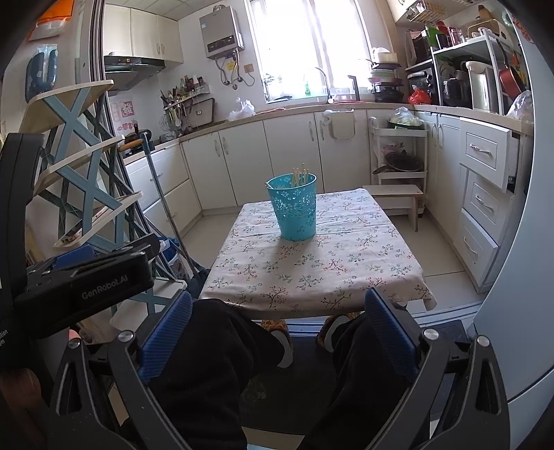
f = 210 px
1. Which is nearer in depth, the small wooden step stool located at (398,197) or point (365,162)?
the small wooden step stool located at (398,197)
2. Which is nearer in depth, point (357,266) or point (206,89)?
point (357,266)
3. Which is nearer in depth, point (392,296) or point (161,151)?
point (392,296)
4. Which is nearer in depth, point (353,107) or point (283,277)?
point (283,277)
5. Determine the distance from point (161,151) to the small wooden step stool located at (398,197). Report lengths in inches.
66.0 inches
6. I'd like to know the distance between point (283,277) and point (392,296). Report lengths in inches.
9.5 inches
